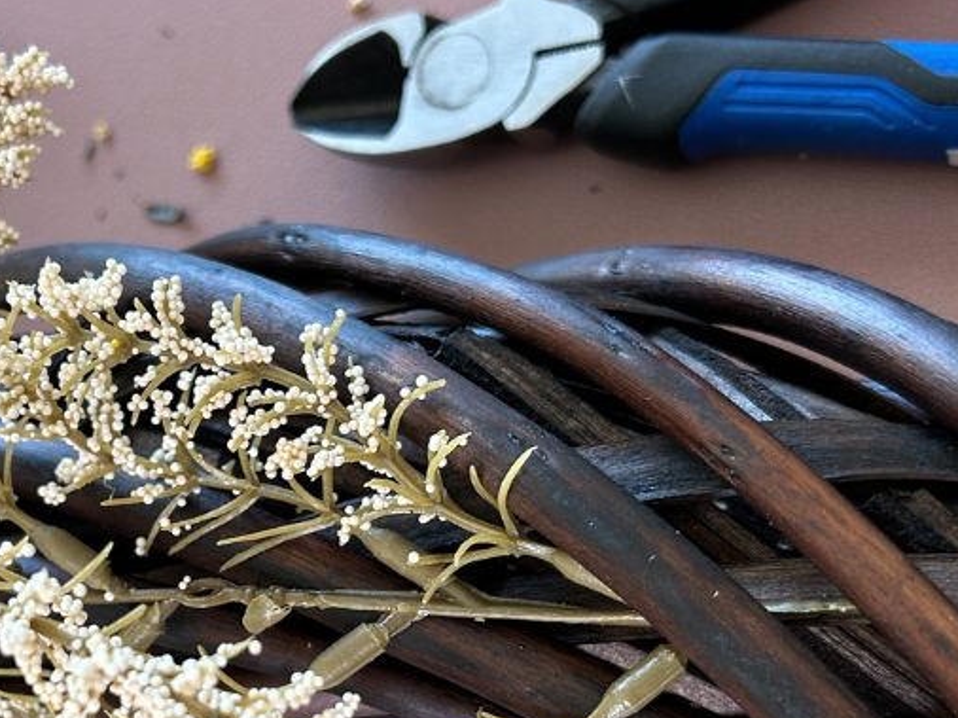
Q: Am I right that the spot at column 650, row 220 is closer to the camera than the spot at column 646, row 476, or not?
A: no
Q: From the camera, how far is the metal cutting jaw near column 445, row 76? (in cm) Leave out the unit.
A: 35.9
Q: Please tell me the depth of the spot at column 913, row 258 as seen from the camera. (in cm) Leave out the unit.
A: 34.9
